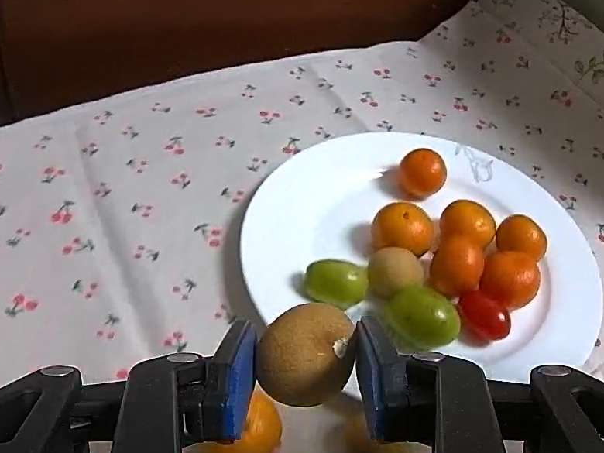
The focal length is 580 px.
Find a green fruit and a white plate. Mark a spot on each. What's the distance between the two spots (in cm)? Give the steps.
Green fruit: at (338, 282), depth ≈ 27.6 cm
White plate: at (311, 212), depth ≈ 33.0 cm
Gap in the image plane ≈ 3.4 cm
Depth gap = 33.0 − 27.6 = 5.4 cm
Distance = √(gap in the image plane² + depth gap²) = √(3.4² + 5.4²) = 6.4 cm
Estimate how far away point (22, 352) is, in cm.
24.8
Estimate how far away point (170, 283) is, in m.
0.291
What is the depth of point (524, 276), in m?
0.283
